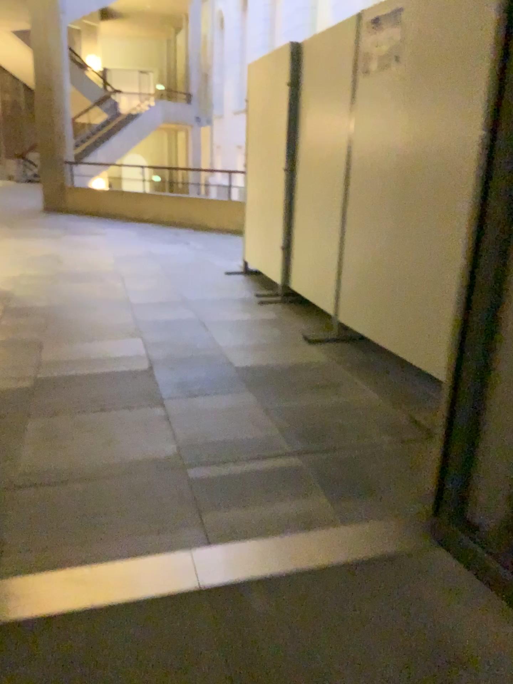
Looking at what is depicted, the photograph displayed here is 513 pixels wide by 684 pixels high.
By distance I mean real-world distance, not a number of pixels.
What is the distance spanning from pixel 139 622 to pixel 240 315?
9.69ft

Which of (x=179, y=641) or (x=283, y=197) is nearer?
(x=179, y=641)

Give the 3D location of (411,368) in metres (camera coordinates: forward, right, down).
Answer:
(3.13, 0.85, 0.19)

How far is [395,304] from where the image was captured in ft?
10.1

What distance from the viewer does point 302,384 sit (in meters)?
3.02

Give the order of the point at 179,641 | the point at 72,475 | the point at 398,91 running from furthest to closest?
the point at 398,91 → the point at 72,475 → the point at 179,641

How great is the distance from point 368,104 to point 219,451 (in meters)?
2.13

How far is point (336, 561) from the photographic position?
5.55 feet

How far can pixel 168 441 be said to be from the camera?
2371 mm

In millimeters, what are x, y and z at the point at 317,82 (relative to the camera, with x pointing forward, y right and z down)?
(3879, 423, -1701)

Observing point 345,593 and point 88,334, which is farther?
point 88,334

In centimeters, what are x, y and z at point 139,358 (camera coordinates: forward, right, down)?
(332, -67, 14)

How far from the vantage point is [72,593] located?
157 cm

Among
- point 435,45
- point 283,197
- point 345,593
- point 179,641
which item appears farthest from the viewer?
point 283,197

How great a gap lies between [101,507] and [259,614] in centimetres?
69

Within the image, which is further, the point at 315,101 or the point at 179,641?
the point at 315,101

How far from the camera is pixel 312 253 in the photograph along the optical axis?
4.14 m

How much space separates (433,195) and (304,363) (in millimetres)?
1175

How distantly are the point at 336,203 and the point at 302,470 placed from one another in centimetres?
206

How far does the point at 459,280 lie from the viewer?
5.95 feet

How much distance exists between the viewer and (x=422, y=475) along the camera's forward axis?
7.07 feet

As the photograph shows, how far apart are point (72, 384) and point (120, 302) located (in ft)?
5.45

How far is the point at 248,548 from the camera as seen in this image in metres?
1.71
